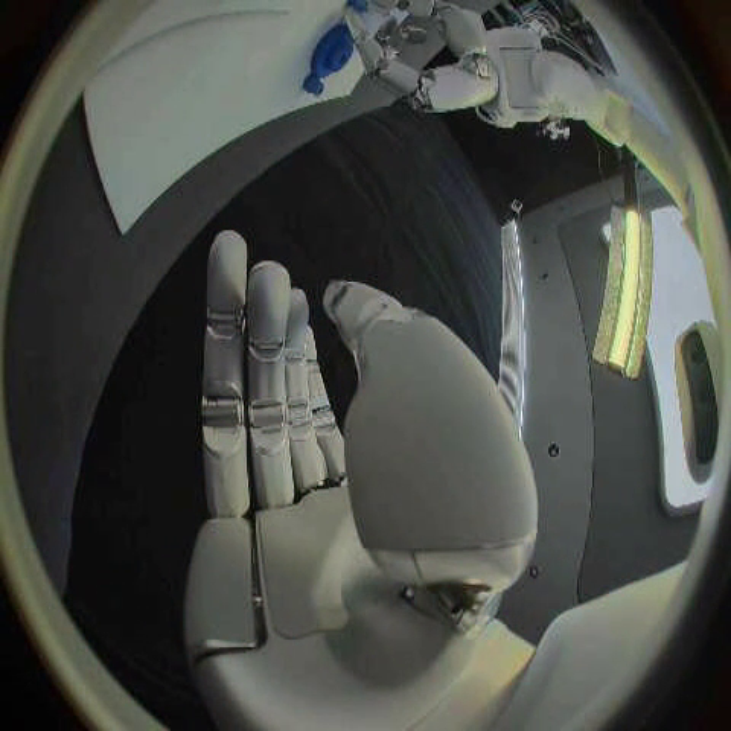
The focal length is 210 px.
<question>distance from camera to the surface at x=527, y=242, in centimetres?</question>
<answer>192.4 cm from the camera.</answer>
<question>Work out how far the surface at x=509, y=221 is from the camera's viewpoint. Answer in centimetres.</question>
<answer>Somewhere near 224.1 cm.</answer>
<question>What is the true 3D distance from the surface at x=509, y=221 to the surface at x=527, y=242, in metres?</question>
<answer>I get 0.529 m.</answer>
